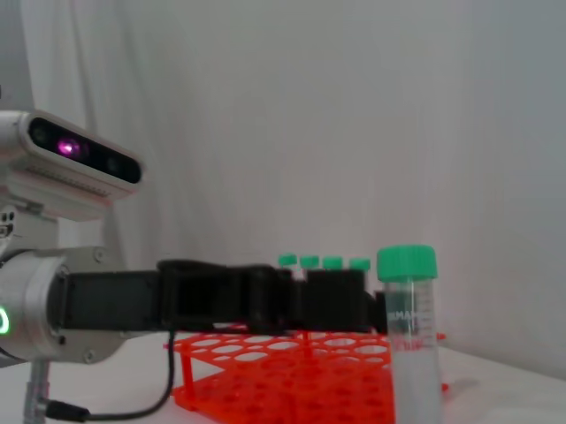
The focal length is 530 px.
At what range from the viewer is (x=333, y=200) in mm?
667

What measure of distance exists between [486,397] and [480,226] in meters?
0.163

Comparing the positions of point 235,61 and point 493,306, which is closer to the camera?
point 493,306

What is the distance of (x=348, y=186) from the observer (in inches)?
25.52

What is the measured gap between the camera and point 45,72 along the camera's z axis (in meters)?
1.112

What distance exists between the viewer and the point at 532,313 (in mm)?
498

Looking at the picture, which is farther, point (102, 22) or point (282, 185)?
point (102, 22)

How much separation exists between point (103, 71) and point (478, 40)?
788 millimetres

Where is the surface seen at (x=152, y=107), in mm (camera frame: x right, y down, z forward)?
(-242, -189, 955)

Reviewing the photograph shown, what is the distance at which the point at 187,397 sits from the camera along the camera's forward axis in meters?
0.443

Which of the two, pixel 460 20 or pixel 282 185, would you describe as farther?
pixel 282 185

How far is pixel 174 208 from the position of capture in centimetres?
94.2

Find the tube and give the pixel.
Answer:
(408, 336)

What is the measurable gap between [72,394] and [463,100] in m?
0.476

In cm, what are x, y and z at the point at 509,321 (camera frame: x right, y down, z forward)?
(21.1, 10.4, 51.7)

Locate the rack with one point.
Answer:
(293,375)

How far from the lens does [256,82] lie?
0.750 metres

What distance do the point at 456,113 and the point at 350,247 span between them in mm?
208

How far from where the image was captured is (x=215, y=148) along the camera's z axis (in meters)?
0.838
